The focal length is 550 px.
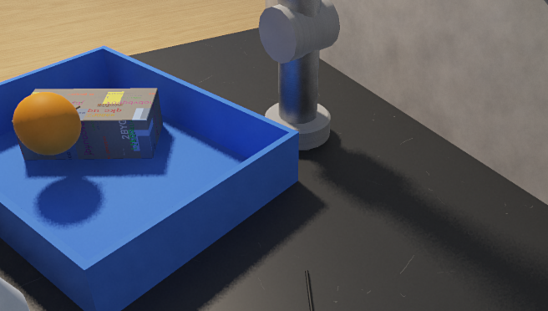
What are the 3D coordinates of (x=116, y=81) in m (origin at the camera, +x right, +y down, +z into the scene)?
(-0.254, -0.119, 0.901)

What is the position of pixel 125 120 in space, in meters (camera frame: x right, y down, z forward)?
(-0.192, -0.045, 0.723)

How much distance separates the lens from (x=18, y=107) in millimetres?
661

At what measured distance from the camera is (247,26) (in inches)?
111.42

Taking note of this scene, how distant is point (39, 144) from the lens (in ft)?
2.158

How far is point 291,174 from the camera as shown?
2.295ft

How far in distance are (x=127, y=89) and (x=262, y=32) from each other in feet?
0.715

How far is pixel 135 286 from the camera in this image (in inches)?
21.65

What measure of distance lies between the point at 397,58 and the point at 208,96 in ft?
0.983

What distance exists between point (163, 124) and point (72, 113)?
0.175 meters

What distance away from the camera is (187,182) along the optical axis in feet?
2.335

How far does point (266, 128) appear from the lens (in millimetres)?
701

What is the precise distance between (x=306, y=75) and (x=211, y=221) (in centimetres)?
24.3

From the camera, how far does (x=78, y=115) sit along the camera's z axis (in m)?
0.684

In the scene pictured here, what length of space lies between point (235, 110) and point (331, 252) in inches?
9.26

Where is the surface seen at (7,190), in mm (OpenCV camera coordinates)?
(-333, 43, 703)

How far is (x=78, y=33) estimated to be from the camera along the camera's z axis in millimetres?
2757
